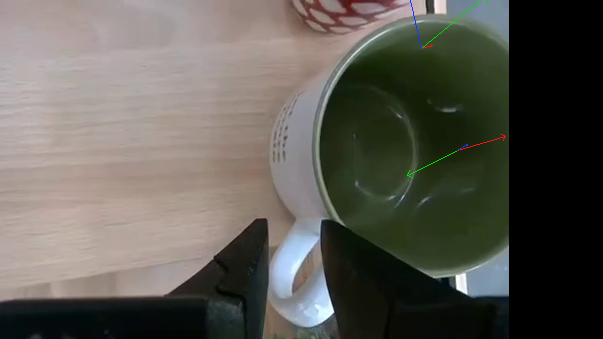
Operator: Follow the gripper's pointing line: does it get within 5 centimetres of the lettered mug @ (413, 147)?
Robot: No.
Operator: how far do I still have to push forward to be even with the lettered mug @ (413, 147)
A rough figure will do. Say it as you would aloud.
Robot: Eight centimetres.
